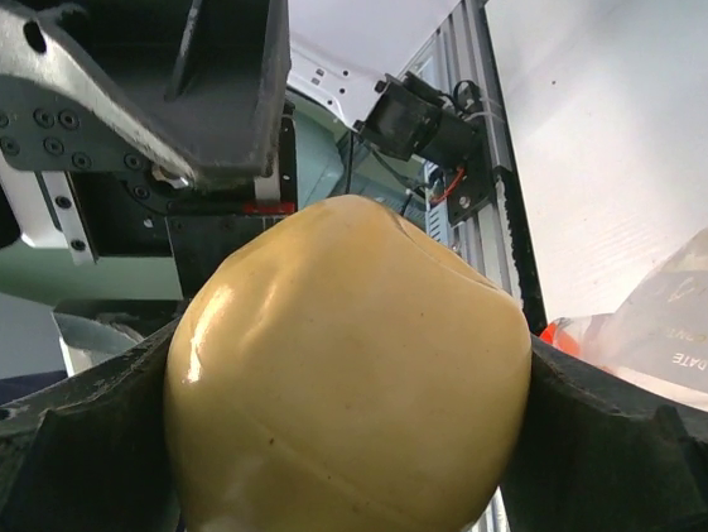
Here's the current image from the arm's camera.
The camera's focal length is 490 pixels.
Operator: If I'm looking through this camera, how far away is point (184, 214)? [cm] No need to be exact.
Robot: About 18cm
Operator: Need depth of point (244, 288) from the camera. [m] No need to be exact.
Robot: About 0.09m
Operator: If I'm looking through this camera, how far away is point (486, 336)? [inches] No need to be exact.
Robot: About 4in
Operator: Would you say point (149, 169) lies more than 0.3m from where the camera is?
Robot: No
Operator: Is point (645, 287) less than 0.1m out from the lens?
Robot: No
